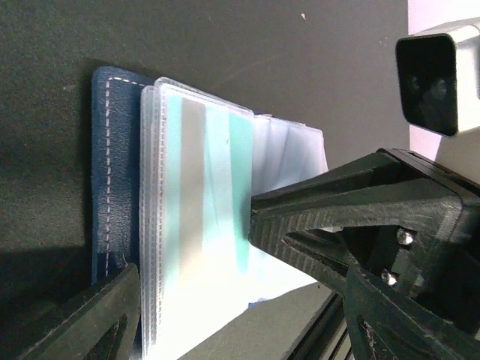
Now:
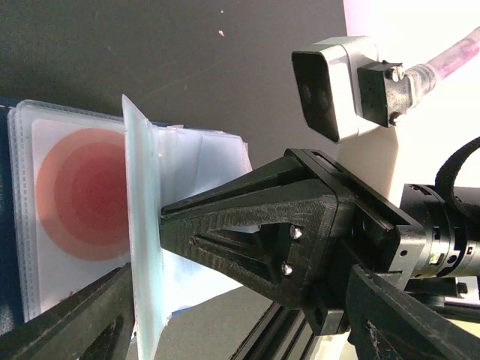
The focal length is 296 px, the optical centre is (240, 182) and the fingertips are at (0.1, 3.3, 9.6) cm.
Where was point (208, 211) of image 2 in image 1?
[305, 208]
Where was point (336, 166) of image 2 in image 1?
[438, 166]
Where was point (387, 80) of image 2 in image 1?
out of view
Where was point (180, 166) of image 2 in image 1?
[268, 157]
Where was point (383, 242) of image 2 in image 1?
out of view
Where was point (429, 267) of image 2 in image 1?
out of view
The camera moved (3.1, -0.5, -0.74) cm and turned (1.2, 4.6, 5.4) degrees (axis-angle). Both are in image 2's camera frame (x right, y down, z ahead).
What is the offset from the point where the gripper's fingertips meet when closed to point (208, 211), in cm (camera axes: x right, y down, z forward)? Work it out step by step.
Same point in image 1: (305, 208)
Lens distortion: small
Corrected for the turn = (305, 208) rotated by (-1.2, -4.6, -5.4) degrees = (283, 209)
Parallax in x = 283 − 208 = 75 px
Pixels from centre = 283 − 240 = 43 px
Depth = (focal length × move right − pixels from centre × move ahead) / parallax = (296 × 3.1 − 43 × (-0.74)) / 75 = (917.6 − (-31.82)) / 75 = 949.42 / 75 = 12.7 cm
Right of the camera = (x − centre x) × depth / focal length = (208 − 240) × 12.7 / 296 = -1.4 cm
Down from the camera = (y − centre y) × depth / focal length = (211 − 182) × 12.7 / 296 = 1.2 cm
Offset = (right, down, depth) − fingertips = (-1.4, 1.2, 12.7) − (0.1, 3.3, 9.6) = (-1.5, -2.1, 3.1) cm
Between the fingers? no
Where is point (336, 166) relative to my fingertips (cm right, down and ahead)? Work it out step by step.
Same point in image 1: (438, 166)
Lens distortion: small
Corrected for the turn = (438, 166) rotated by (-1.2, -4.6, -5.4) degrees = (403, 156)
Parallax in x = 403 − 336 = 67 px
Pixels from centre = 403 − 240 = 163 px
Depth = (focal length × move right − pixels from centre × move ahead) / parallax = (296 × 3.1 − 163 × (-0.74)) / 67 = (917.6 − (-120.62)) / 67 = 1038.22 / 67 = 15.5 cm
Right of the camera = (x − centre x) × depth / focal length = (336 − 240) × 15.5 / 296 = 5.0 cm
Down from the camera = (y − centre y) × depth / focal length = (166 − 182) × 15.5 / 296 = -0.8 cm
Offset = (right, down, depth) − fingertips = (5.0, -0.8, 15.5) − (0.1, 3.3, 9.6) = (4.9, -4.1, 5.9) cm
Between the fingers? no
